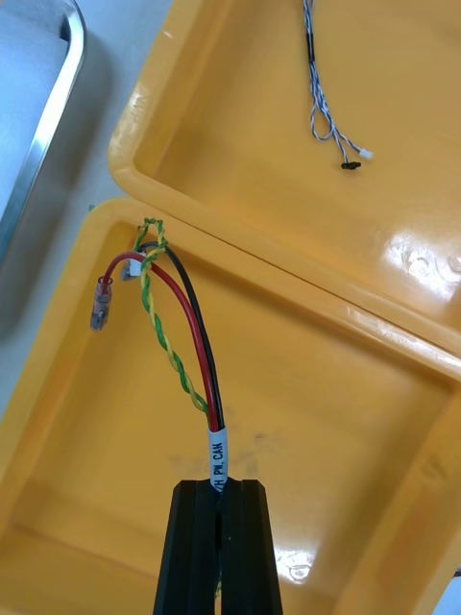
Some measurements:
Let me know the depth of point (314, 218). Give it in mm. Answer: 300 millimetres
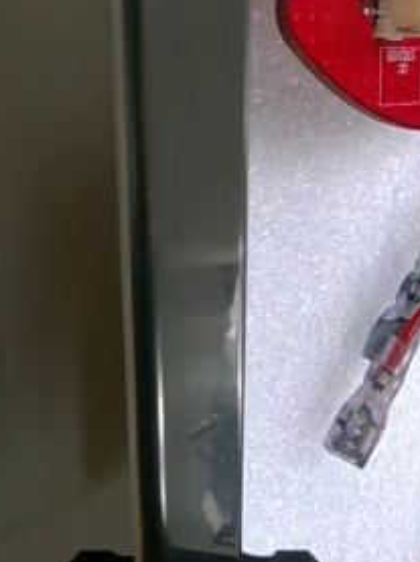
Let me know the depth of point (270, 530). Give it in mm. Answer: 169 millimetres
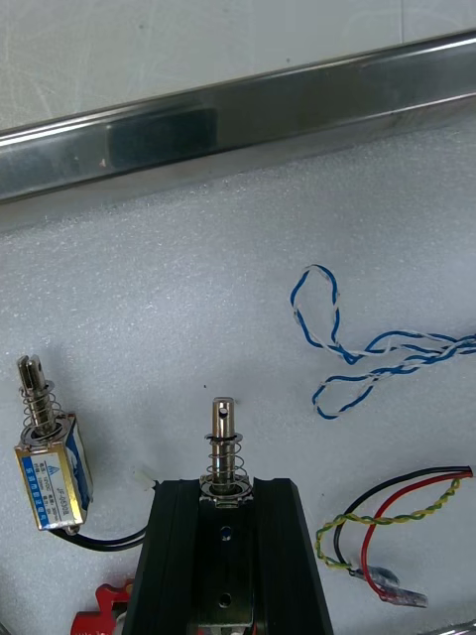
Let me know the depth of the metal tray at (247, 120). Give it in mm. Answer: 76 millimetres
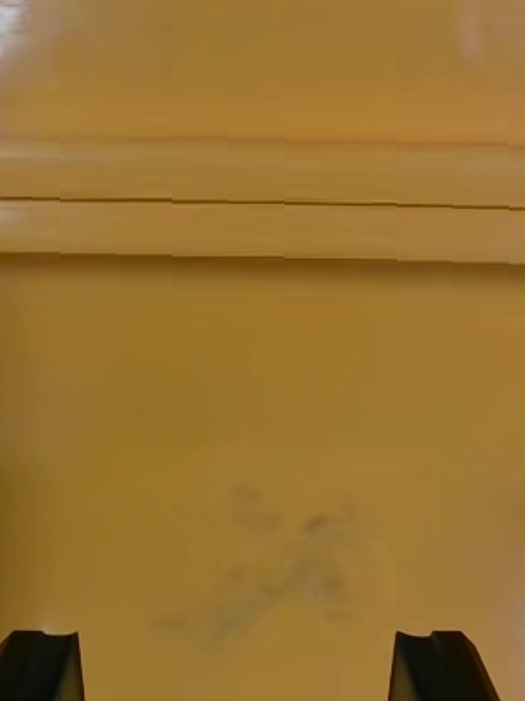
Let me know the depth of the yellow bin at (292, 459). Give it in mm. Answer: 280 millimetres
